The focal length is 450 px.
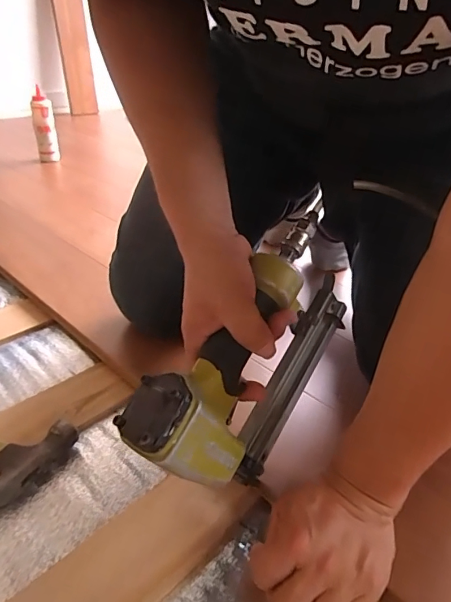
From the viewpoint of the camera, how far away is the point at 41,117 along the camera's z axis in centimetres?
137.3

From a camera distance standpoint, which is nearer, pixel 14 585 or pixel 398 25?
pixel 398 25

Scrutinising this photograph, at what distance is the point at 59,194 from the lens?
4.681ft

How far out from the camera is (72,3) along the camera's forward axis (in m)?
2.07

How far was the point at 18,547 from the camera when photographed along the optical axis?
1.295 ft

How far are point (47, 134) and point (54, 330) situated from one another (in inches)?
38.10

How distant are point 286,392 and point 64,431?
23.6cm

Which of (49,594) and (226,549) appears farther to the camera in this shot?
(226,549)

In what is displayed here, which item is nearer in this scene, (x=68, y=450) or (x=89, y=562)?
(x=89, y=562)

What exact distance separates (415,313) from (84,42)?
2365mm

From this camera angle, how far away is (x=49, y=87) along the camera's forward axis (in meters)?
2.12

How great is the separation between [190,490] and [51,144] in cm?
129.1

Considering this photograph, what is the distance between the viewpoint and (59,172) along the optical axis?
1.46 meters

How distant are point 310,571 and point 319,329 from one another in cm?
21.7

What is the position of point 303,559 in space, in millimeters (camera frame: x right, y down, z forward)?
(59, 196, 341)

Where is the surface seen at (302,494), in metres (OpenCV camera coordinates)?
(0.064, 0.161, 0.373)

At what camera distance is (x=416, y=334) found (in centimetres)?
30.0

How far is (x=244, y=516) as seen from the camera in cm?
43.0

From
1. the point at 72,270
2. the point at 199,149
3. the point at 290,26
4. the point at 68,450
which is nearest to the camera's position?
the point at 290,26

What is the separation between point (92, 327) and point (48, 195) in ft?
2.95

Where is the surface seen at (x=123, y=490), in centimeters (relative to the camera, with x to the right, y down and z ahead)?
(-10.1, 18.8, 44.6)

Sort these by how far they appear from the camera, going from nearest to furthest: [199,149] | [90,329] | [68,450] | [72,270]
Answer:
[199,149], [68,450], [90,329], [72,270]

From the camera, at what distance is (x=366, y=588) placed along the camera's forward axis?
1.119 ft
